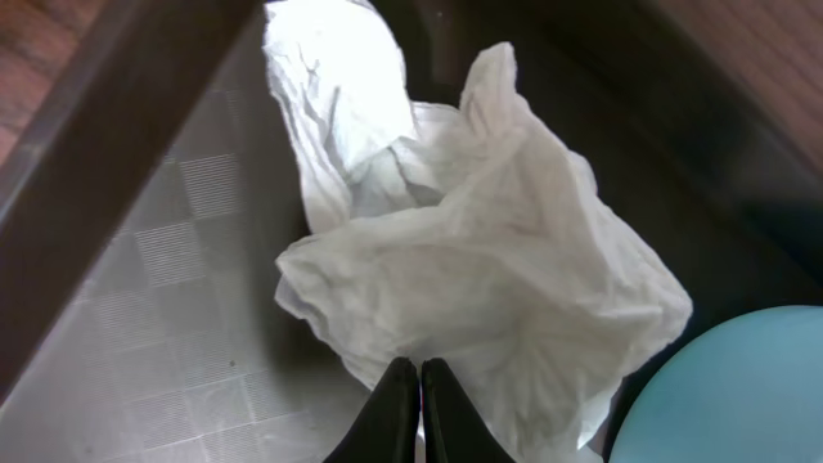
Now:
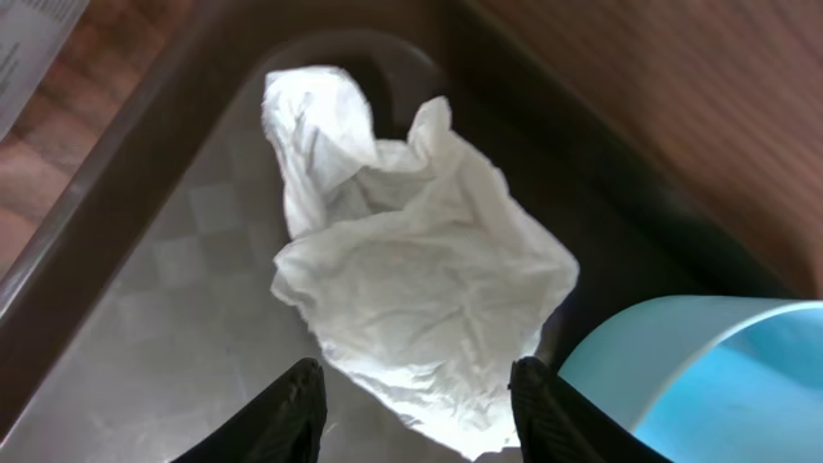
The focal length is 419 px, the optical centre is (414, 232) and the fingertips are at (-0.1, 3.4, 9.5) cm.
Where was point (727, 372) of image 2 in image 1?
out of view
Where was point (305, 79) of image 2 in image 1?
[318, 12]
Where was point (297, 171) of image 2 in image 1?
[310, 141]
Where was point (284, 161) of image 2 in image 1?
[293, 126]
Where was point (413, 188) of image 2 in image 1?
[464, 169]
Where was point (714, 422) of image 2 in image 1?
out of view
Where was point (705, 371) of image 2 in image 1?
out of view
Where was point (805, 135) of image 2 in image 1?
out of view
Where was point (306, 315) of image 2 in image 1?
[318, 332]
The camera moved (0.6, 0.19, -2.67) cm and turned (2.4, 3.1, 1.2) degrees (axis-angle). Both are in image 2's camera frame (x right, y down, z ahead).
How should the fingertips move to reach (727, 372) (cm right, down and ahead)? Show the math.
In image 1: out of view, so can't triangulate
Depth ≈ 12.0 cm
Right of the camera ≈ 9.1 cm
Down from the camera ≈ 4.1 cm
From the fingertips = (right, down, depth) - fingertips = (9.1, 4.1, 12.0) - (-0.1, 3.4, 9.5) = (9.2, 0.7, 2.5) cm
Between the fingers? no
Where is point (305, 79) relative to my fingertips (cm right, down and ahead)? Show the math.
In image 1: (318, 12)
Lens distortion: small
Without the rotation = (318, 12) rotated by (-2.4, -3.1, -1.2) degrees = (292, 33)
Shift in y = 33 - 79 = -46 px
Pixels from centre = 33 - 232 = -199 px
Depth = (focal length * move down - pixels from centre * move ahead) / shift = (419 * 0.19 - (-199) * (-2.67)) / (-46) = (79.61 - 531.33) / (-46) = -451.72 / (-46) = 9.8 cm
Right of the camera = (x - centre x) * depth / focal length = (305 - 414) * 9.8 / 419 = -2.5 cm
Down from the camera = (y - centre y) * depth / focal length = (79 - 232) * 9.8 / 419 = -3.6 cm
From the fingertips = (right, down, depth) - fingertips = (-2.5, -3.6, 9.8) - (-0.1, 3.4, 9.5) = (-2.4, -7.0, 0.3) cm
Between the fingers? no
